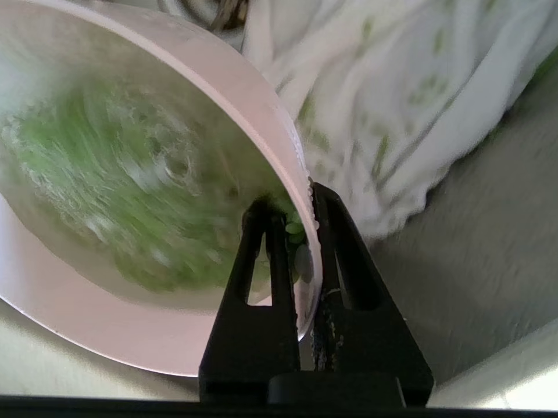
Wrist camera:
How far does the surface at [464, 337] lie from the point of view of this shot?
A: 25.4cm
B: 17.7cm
A

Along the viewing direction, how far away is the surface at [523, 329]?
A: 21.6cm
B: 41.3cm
A

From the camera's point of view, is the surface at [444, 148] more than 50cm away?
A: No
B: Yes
A

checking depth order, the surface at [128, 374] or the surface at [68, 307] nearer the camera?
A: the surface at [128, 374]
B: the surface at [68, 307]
B

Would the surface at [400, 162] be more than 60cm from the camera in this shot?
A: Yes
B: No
B

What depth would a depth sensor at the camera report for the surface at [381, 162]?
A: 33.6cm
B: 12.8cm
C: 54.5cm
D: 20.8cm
A

